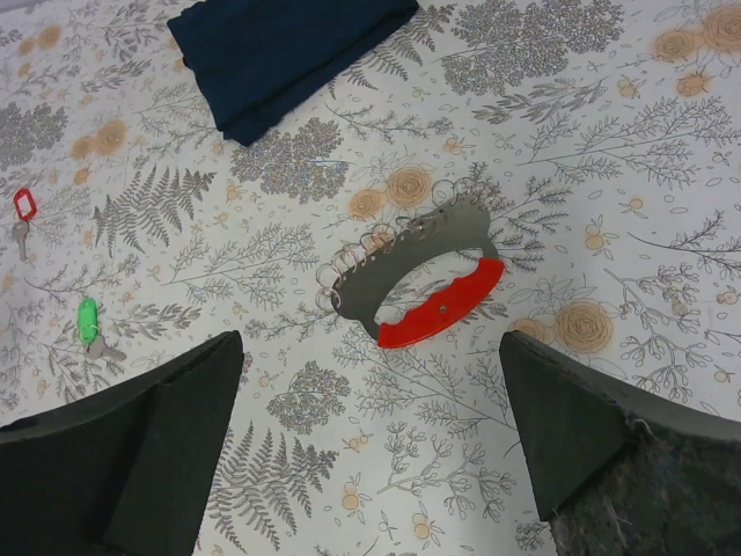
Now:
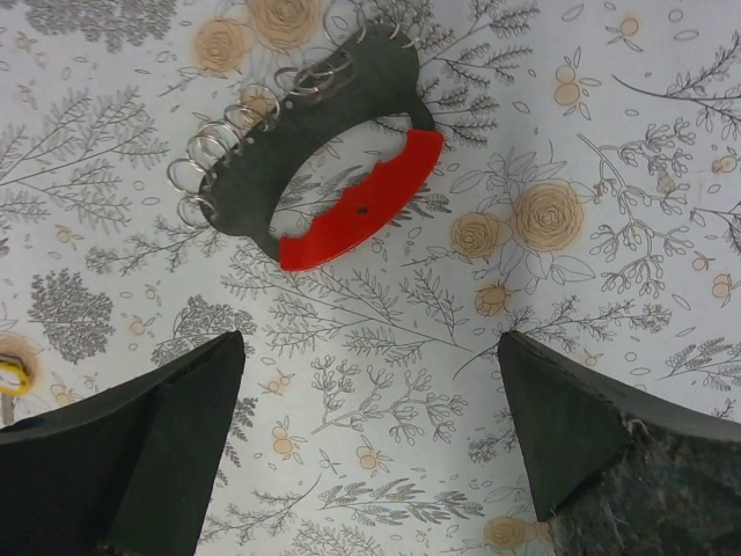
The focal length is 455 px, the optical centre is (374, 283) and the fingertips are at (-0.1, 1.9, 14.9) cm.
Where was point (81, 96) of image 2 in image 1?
[276, 226]
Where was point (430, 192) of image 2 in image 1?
[493, 301]
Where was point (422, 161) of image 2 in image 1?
[488, 278]
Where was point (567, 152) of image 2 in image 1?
[597, 280]
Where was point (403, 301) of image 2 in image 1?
[466, 382]
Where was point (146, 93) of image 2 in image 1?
[314, 226]
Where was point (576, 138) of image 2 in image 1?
[603, 271]
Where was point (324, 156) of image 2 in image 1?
[420, 272]
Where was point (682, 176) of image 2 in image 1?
[692, 304]
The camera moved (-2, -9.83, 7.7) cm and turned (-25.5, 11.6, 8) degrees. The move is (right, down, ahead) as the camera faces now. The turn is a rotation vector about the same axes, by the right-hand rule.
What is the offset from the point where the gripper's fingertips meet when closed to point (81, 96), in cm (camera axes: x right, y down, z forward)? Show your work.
Match in image 1: (276, 226)
Lens distortion: small
Without the rotation = (276, 226) rotated by (25.5, -11.6, -8) degrees = (119, 4)
Parallax in y = 4 - 96 = -92 px
Pixels from centre = 4 - 283 = -279 px
Depth = (focal length * move down - pixels from centre * move ahead) / parallax = (455 * (-9.83) - (-279) * 7.7) / (-92) = (-4472.65 - (-2148.3)) / (-92) = -2324.35 / (-92) = 25.3 cm
Right of the camera ~ -16.6 cm
Down from the camera ~ -10.5 cm
Offset = (right, down, depth) - fingertips = (-16.6, -10.5, 25.3) - (-0.1, 1.9, 14.9) = (-16.5, -12.4, 10.4) cm
Would closing now pinch that exact spot? no
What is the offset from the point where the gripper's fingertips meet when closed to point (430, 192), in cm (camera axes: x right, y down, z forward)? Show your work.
Match in image 1: (493, 301)
Lens distortion: small
Without the rotation = (493, 301) rotated by (25.5, -11.6, -8) degrees = (390, 79)
Parallax in y = 79 - 192 = -113 px
Pixels from centre = 79 - 283 = -204 px
Depth = (focal length * move down - pixels from centre * move ahead) / parallax = (455 * (-9.83) - (-204) * 7.7) / (-113) = (-4472.65 - (-1570.8)) / (-113) = -2901.85 / (-113) = 25.7 cm
Right of the camera = (x - centre x) * depth / focal length = (430 - 374) * 25.7 / 455 = 3.2 cm
Down from the camera = (y - centre y) * depth / focal length = (192 - 283) * 25.7 / 455 = -5.1 cm
Offset = (right, down, depth) - fingertips = (3.2, -5.1, 25.7) - (-0.1, 1.9, 14.9) = (3.3, -7.0, 10.8) cm
Would closing now pinch that exact spot? no
